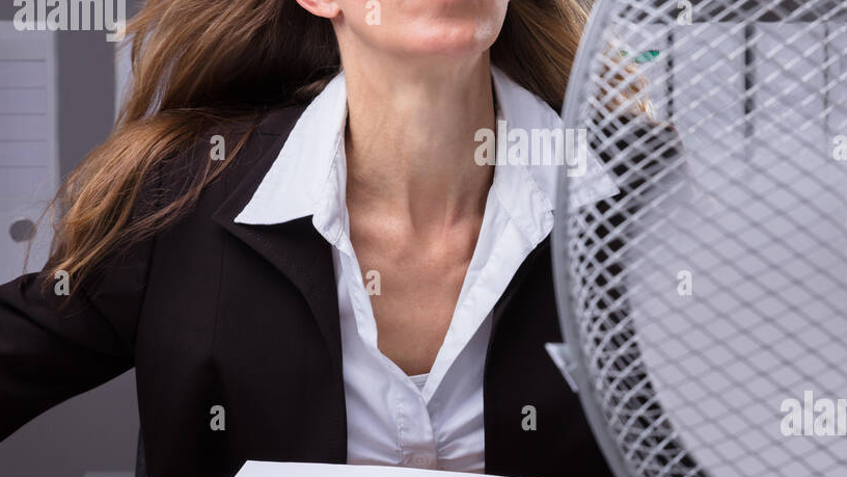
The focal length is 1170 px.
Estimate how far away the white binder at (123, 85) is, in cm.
167.1
